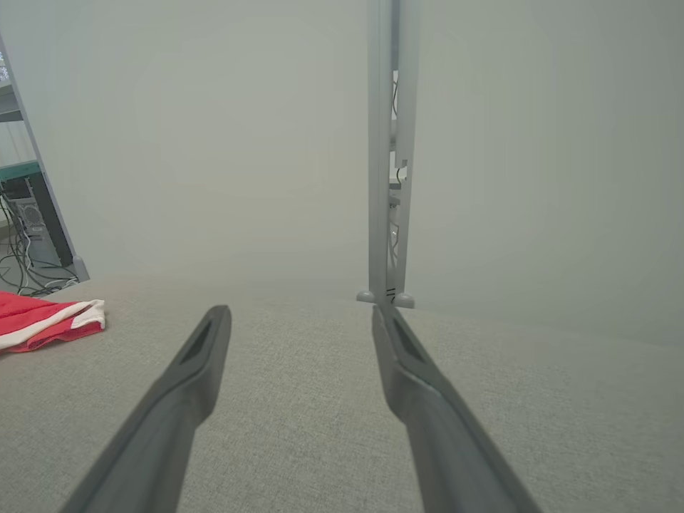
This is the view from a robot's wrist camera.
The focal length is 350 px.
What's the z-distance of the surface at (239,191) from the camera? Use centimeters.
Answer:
73.8 centimeters or so.
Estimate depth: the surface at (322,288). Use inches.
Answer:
29.7 inches or so.
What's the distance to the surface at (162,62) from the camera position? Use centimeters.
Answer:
69.1 centimeters from the camera.
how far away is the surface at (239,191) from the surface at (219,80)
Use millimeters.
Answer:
I get 209 millimeters.
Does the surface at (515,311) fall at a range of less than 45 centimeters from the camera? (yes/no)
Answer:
No
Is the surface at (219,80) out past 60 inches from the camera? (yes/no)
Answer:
No
